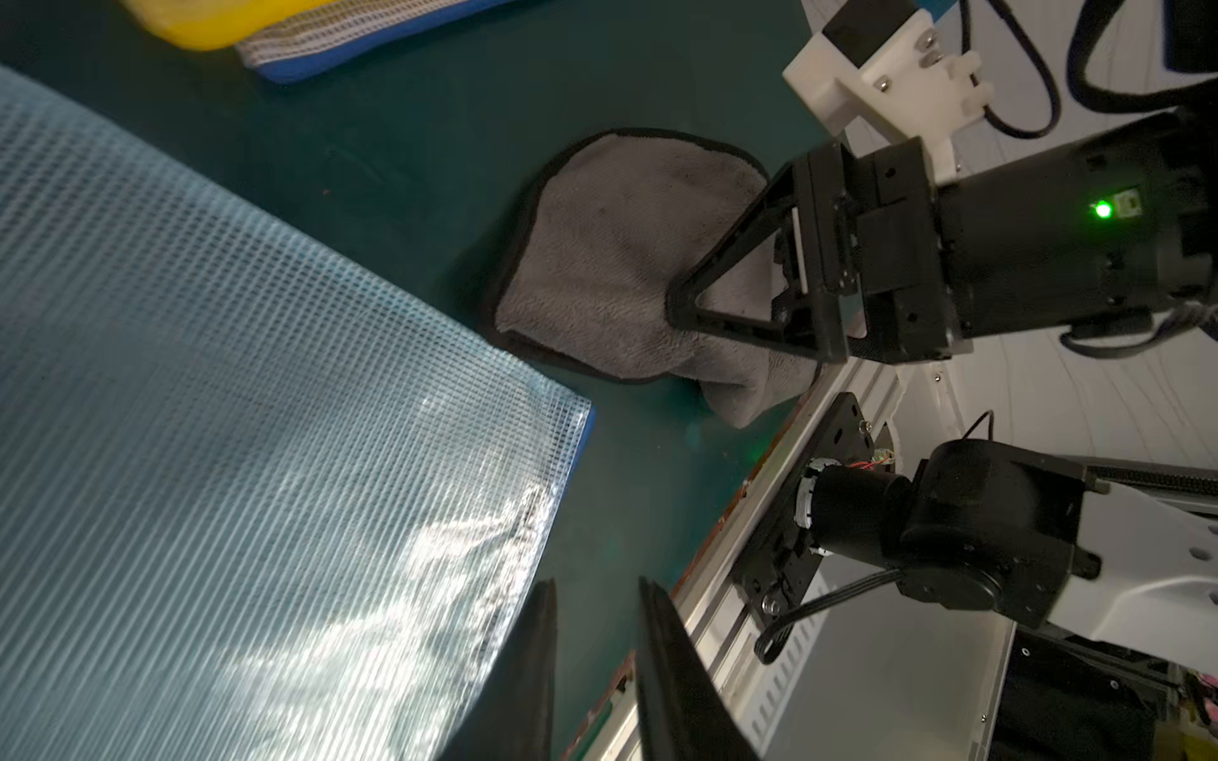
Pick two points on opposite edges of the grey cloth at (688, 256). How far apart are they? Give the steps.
Real size ≈ 12.8 cm
Edges: (639, 379), (730, 153)
Size in pixels = √((730 - 639)² + (379 - 153)²) = 244 px
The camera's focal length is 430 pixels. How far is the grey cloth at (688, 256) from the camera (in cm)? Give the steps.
Distance from the camera = focal length × real size / size in pixels = 430 × 12.8 / 244 = 22.6 cm
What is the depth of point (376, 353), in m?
0.173
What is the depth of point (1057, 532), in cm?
22.4
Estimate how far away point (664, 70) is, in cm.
27.0
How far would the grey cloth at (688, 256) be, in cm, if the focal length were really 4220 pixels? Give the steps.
Distance from the camera = focal length × real size / size in pixels = 4220 × 12.8 / 244 = 221.4 cm
